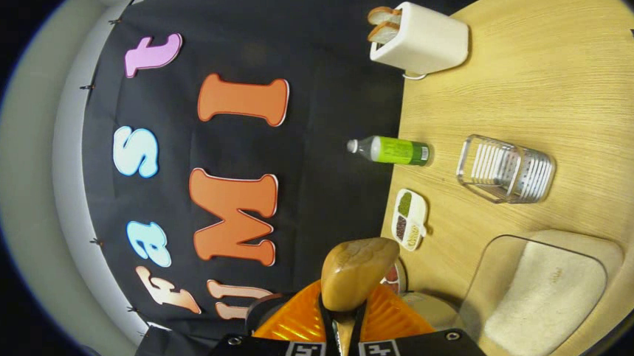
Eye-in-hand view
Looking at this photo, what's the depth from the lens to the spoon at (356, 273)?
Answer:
approximately 0.096 m
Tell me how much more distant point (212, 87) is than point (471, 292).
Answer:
approximately 0.326 m
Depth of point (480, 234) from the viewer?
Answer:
approximately 0.336 m
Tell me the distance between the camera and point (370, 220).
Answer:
approximately 0.799 m
